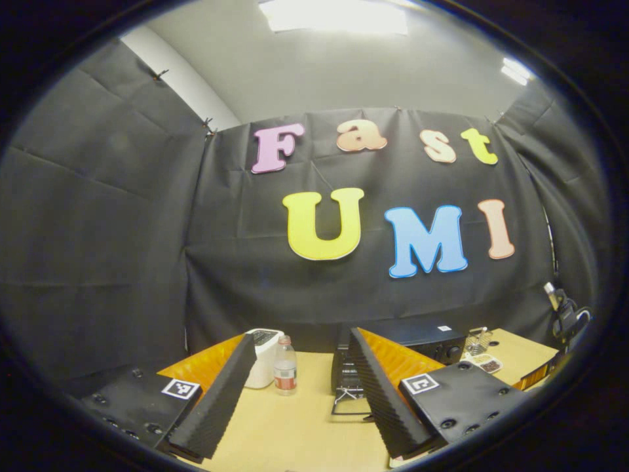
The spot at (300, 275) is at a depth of 84 cm.
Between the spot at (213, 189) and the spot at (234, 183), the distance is 12 cm.
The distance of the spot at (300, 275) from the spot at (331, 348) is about 38 cm.
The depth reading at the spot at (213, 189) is 100 cm.
